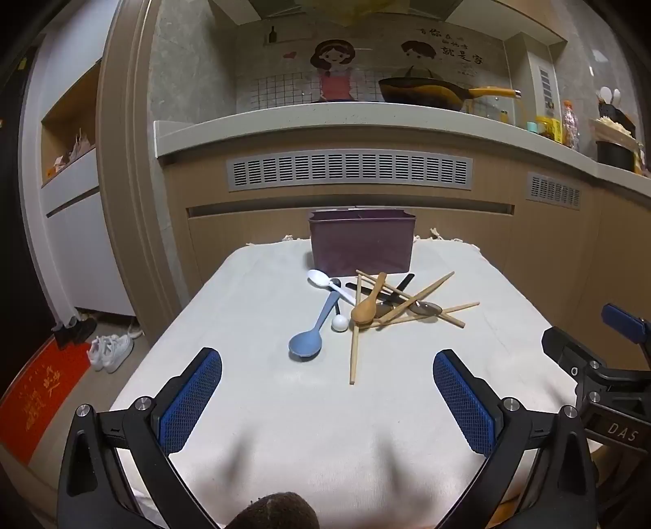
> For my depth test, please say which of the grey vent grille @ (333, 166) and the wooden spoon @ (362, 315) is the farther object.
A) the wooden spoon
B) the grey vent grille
B)
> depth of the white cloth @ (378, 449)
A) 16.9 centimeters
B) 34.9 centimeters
A)
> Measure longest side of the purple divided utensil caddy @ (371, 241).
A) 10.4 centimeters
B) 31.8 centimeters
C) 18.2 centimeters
C)
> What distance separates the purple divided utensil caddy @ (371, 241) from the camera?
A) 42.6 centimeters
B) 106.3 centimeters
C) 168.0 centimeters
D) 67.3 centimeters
A)
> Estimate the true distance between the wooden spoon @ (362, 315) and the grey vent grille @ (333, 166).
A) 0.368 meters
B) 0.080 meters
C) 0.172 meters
A)
